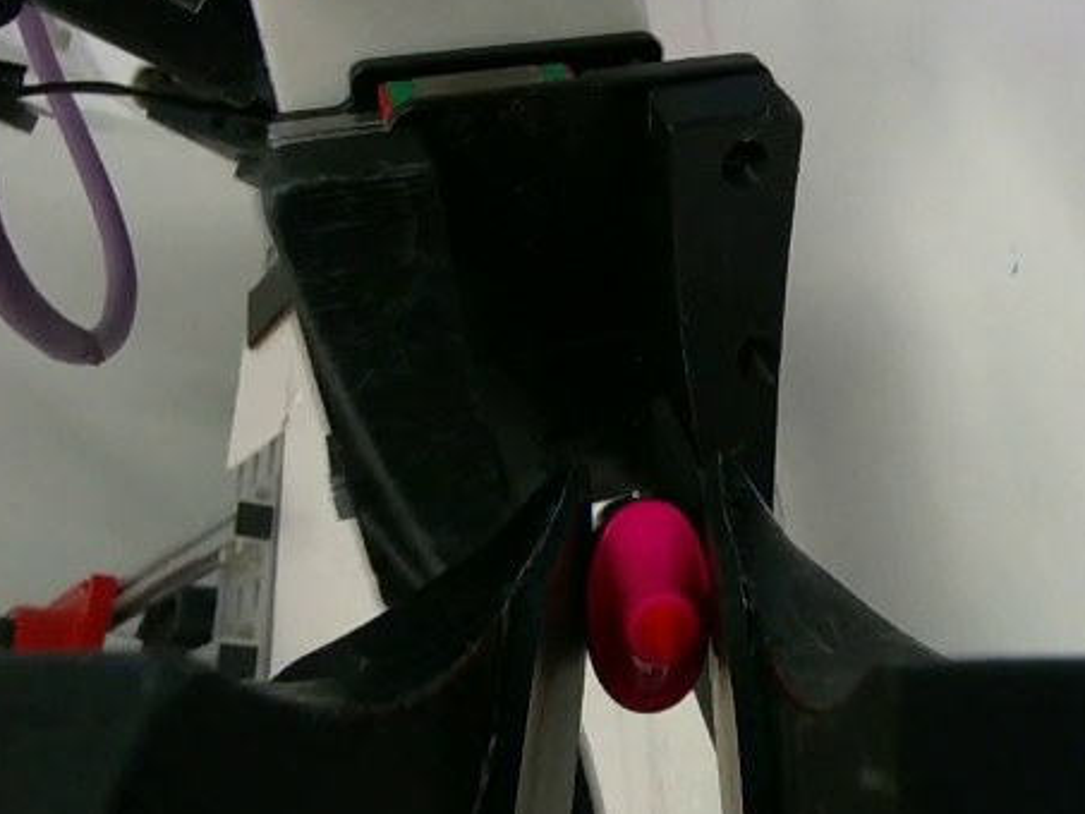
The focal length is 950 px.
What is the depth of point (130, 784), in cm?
3.1
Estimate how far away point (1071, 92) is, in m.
0.384
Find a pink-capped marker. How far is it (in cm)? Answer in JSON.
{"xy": [650, 587], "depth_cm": 9.2}
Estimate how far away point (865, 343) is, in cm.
41.7
